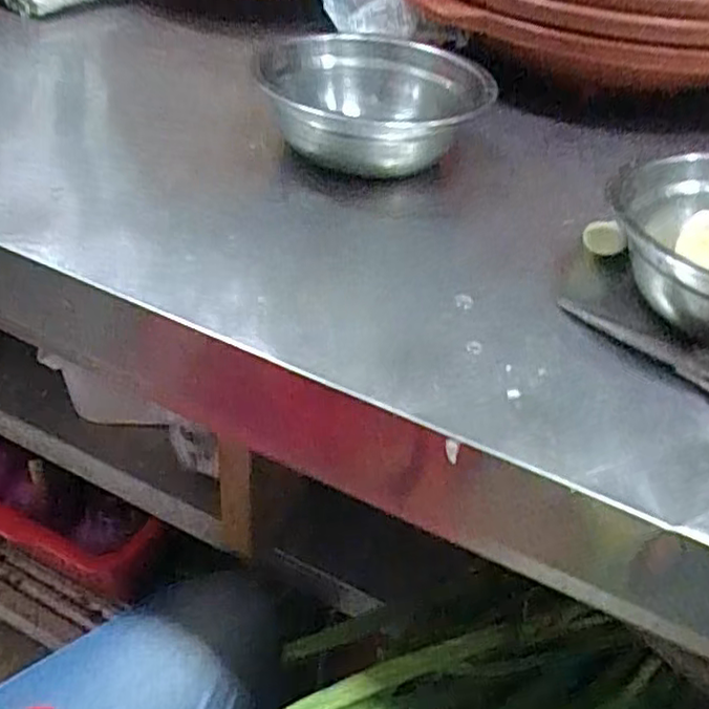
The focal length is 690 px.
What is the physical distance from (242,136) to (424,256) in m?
0.193

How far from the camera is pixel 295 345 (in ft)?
1.088

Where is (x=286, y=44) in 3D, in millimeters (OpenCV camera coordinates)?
(-53, -242, 541)

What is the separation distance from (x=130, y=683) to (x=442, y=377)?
339 millimetres

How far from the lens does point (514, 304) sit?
391 mm

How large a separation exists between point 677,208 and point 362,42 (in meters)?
0.278

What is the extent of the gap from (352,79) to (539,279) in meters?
0.242

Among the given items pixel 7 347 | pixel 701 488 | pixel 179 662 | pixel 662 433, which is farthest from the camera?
pixel 7 347

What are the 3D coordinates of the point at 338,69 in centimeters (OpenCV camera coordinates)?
(-1.3, -22.6, 55.1)

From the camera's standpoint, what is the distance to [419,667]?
1.493 ft

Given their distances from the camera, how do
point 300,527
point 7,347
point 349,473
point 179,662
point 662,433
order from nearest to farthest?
point 662,433 < point 349,473 < point 179,662 < point 300,527 < point 7,347

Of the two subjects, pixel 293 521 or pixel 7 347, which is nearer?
pixel 293 521

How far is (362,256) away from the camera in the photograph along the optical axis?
0.402 m

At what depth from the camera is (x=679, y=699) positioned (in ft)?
1.460

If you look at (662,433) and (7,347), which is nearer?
(662,433)

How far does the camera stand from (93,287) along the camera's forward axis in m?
0.357

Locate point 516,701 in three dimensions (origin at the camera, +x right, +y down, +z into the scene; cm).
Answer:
(10.6, 22.7, 45.4)

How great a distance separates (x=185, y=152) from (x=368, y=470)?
301mm

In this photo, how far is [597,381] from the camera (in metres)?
0.344

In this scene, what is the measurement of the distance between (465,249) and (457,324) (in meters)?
0.076

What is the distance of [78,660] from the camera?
1.659 ft

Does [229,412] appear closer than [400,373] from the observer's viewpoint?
No

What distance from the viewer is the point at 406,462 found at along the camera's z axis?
0.330m
